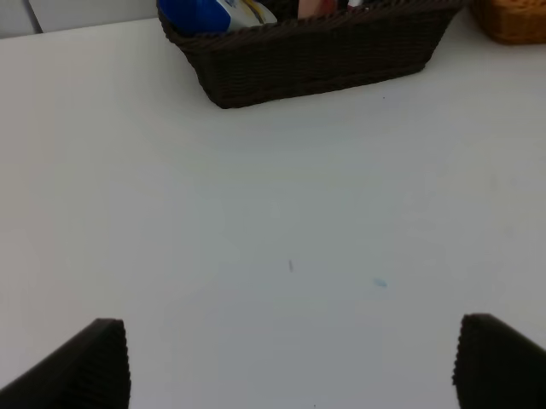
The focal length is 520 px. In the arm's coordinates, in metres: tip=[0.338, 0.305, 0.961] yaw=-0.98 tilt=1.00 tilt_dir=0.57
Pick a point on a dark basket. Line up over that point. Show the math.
Dark basket: at (316, 51)
Where the gripper would land: below the image
Offset right in the image ≈ 0.041 m
Offset up in the image ≈ 0.350 m
Image right, in the arm's axes = (cos(yaw), sin(yaw)) = (cos(-0.98), sin(-0.98)) = (0.557, -0.830)
Image up, in the arm's axes = (-sin(yaw), cos(yaw)) = (0.830, 0.557)
Move = offset right * image right + offset up * image up = 0.041 * (0.557, -0.830) + 0.350 * (0.830, 0.557) = (0.313, 0.161) m
Target = tip + move = (0.338, 0.305) + (0.313, 0.161) = (0.651, 0.466) m
Length of the move = sqrt(0.313^2 + 0.161^2) = 0.352 m
Lined up to begin with (within 0.02 m)? 0.352 >= 0.02, so no
